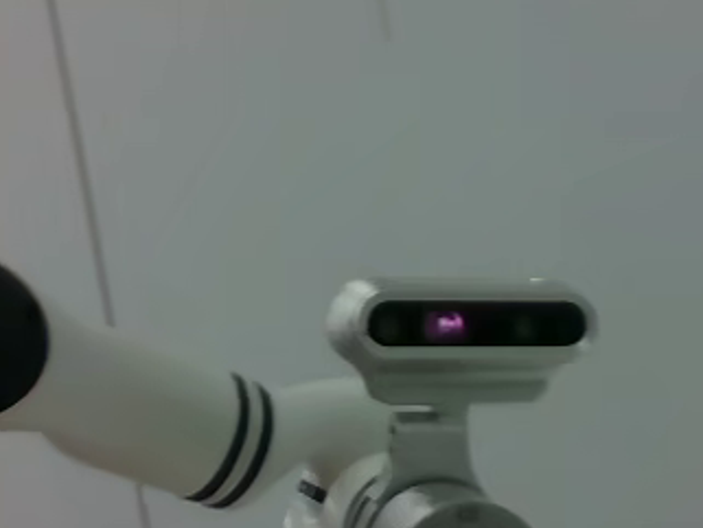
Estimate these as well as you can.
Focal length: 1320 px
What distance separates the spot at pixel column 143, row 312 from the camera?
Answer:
Looks like 1.52 m.
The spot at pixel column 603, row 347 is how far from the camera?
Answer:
Roughly 1.47 m.
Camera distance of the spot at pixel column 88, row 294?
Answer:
1.52 m.
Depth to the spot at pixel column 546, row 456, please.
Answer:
About 1.47 m.
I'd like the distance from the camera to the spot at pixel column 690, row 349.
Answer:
It's about 1.46 m away.
